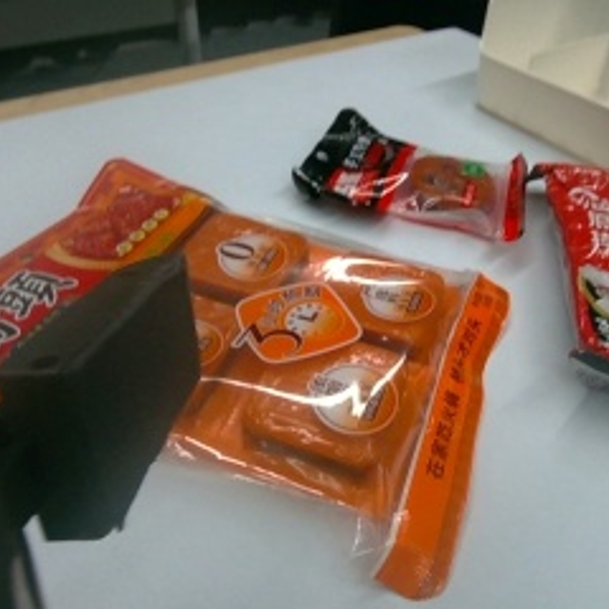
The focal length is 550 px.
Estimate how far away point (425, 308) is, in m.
0.27
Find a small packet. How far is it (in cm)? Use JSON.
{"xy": [369, 171], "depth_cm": 38.6}
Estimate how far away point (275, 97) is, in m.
0.47
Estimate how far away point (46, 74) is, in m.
1.87
